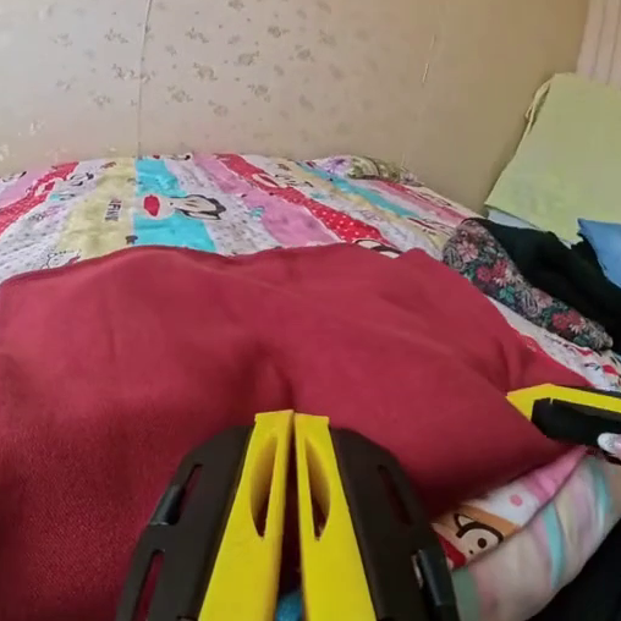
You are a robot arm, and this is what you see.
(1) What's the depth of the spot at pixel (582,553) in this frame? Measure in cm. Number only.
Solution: 17.0
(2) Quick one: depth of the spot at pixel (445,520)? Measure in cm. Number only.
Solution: 14.9
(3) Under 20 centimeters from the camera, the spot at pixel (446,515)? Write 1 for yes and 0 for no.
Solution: 1
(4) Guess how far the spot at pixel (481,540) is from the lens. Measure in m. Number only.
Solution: 0.140
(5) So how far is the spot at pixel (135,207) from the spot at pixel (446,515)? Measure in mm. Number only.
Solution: 671
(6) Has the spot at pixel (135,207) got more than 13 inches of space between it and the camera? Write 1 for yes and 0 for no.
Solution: 1
